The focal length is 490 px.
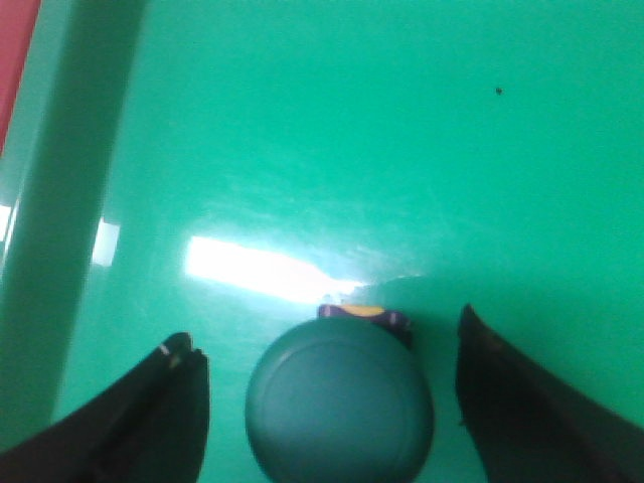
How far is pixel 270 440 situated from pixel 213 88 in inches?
5.56

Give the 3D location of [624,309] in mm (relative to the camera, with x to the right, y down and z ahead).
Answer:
(99, 26, 162)

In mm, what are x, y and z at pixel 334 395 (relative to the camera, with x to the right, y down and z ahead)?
(3, 34, 101)

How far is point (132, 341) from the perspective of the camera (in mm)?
187

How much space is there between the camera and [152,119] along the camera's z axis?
20.1cm

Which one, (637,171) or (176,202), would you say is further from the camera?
(176,202)

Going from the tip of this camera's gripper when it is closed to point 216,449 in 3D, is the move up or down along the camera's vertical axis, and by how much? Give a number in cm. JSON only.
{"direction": "down", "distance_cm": 4.6}

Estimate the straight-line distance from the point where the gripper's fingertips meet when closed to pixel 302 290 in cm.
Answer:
6.4

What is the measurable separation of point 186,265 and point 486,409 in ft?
0.40

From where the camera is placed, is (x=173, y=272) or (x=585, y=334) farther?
(x=173, y=272)

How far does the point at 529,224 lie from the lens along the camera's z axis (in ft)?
0.56

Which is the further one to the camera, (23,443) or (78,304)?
(78,304)

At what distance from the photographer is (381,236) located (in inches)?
6.98

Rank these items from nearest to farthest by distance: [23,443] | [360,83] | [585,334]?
[23,443] → [585,334] → [360,83]

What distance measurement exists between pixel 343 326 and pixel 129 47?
15.8 cm

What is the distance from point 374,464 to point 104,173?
6.03 inches

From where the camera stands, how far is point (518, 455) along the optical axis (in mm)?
93

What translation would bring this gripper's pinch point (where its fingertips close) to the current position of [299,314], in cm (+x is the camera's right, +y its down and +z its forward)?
(-1.0, -0.2, 6.1)

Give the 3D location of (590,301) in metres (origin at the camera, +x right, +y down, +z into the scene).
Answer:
(0.089, 0.023, 0.163)

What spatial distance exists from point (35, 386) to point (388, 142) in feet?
0.50

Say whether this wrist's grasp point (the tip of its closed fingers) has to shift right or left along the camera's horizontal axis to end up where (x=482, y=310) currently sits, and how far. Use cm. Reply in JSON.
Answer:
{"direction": "right", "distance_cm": 5.2}

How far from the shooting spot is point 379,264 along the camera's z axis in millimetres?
176

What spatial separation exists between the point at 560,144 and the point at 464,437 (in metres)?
0.10

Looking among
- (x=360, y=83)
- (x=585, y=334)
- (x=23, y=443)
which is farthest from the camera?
(x=360, y=83)

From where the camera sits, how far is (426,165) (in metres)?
0.18

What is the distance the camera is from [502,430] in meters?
0.10

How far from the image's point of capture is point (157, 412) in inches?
3.84
